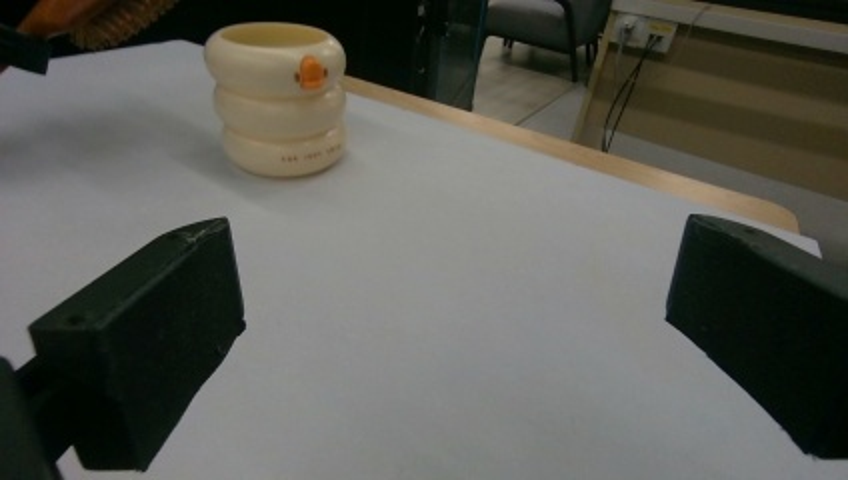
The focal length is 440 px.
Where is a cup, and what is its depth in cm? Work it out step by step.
Position in the image: (279, 95)
Endpoints: (215, 100), (345, 100)
Span in the image = 345 - 215 = 130 px
True span ≈ 9.6 cm
Distance from the camera = focal length · true span / span in the image = 440 · 9.6 / 130 = 32.5 cm
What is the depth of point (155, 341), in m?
0.063
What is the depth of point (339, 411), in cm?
19.4
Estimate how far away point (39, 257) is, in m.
0.255
